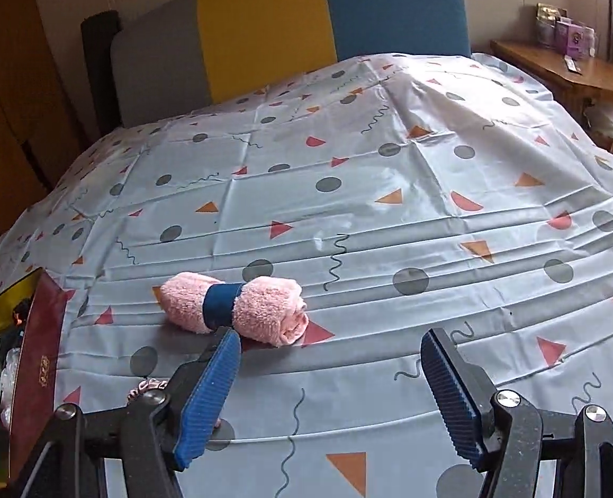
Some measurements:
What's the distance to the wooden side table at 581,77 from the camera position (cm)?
51.4 cm

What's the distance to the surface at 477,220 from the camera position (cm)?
29.0 cm

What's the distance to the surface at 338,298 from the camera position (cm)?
26.6 cm

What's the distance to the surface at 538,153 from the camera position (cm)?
31.3 cm

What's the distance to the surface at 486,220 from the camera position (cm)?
28.7 cm

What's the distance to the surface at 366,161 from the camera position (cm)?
40.1 cm

